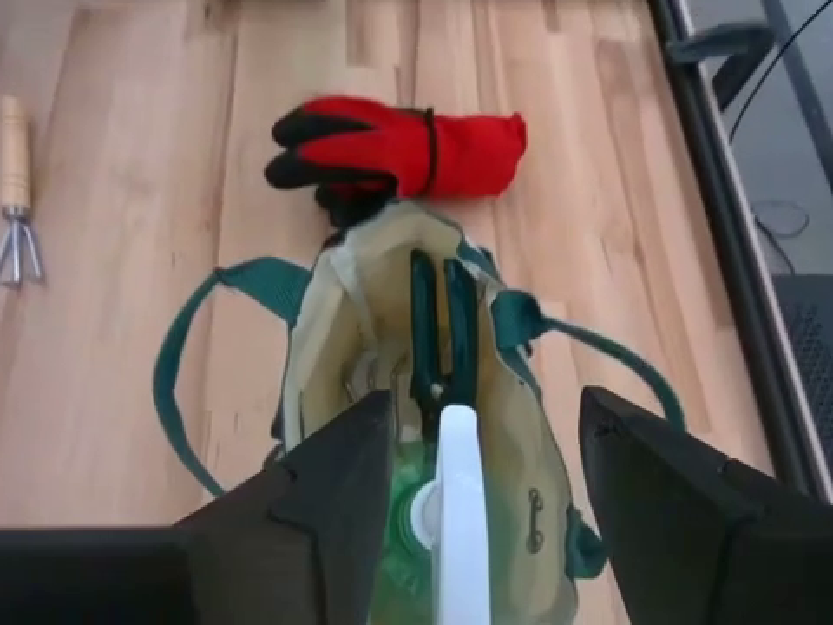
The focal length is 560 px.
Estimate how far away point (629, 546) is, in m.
0.085
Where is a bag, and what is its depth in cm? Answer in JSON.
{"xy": [542, 554], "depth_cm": 23.0}
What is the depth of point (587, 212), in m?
0.457
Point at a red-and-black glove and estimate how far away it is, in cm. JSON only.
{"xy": [377, 153], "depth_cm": 38.2}
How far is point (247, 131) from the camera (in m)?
0.453
